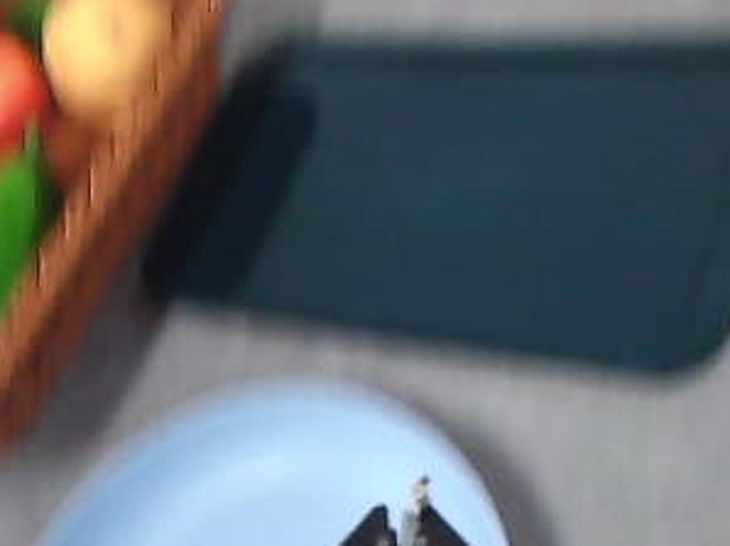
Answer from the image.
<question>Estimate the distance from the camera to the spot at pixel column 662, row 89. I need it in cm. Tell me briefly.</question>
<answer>Around 45.7 cm.</answer>
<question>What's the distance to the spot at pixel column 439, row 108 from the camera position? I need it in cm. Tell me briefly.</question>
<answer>50.1 cm or so.</answer>
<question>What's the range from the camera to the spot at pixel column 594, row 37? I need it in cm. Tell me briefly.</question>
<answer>48.7 cm from the camera.</answer>
